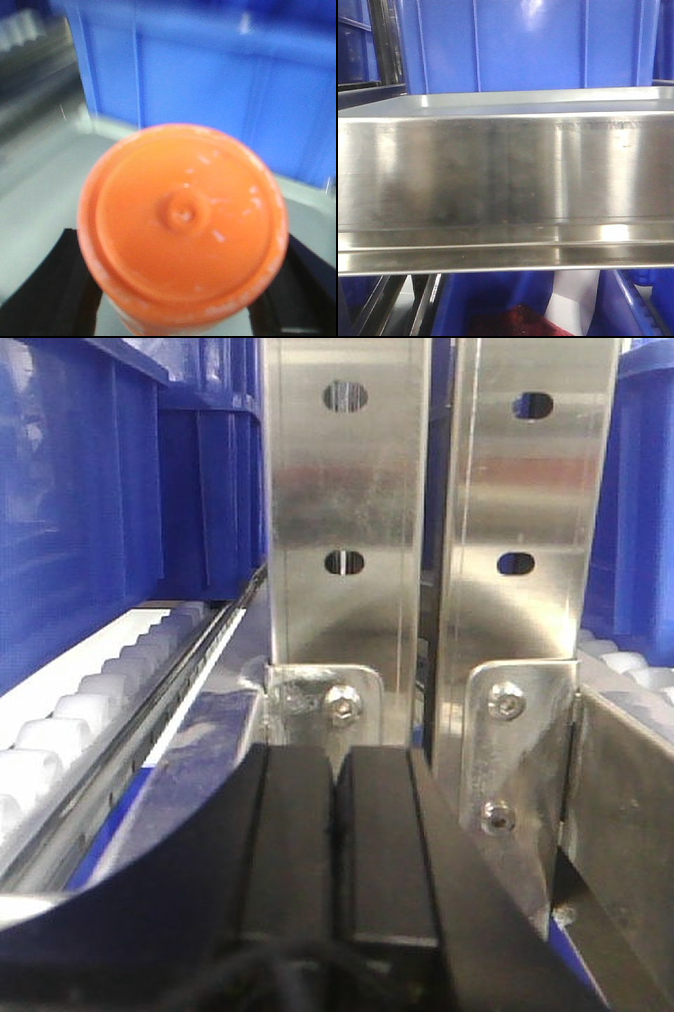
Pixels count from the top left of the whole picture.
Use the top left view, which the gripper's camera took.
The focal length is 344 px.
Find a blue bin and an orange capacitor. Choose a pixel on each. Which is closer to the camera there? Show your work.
Blue bin: pixel (237, 98), depth ≈ 35.7 cm
Orange capacitor: pixel (181, 225), depth ≈ 8.2 cm
Compare the depths: 8.2 < 35.7
Closer to the camera: orange capacitor
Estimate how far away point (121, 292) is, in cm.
7.4
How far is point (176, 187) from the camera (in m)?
0.087
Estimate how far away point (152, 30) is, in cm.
35.0
